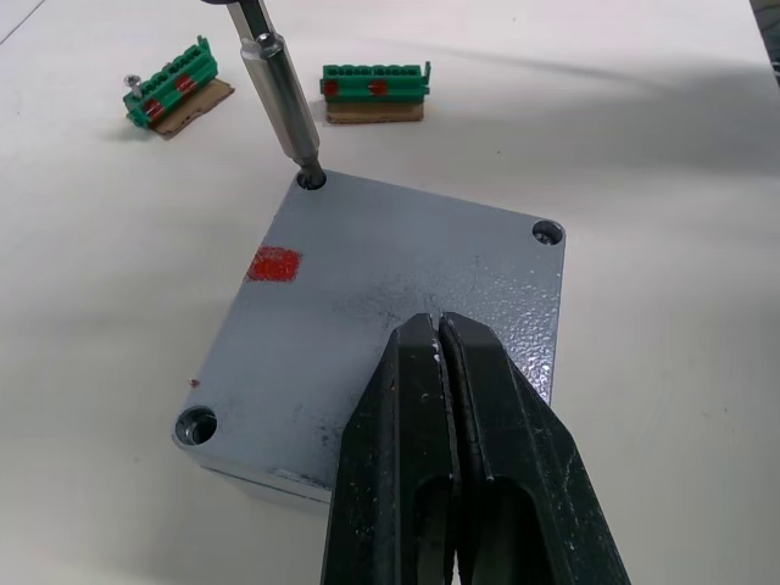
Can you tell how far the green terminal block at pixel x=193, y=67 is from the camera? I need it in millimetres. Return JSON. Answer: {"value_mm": 206}
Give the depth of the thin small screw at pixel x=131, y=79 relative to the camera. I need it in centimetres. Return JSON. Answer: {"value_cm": 18.6}
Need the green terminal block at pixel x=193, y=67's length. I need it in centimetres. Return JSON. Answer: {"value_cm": 4.5}
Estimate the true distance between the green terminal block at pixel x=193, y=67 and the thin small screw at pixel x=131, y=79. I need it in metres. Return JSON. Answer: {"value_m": 0.029}
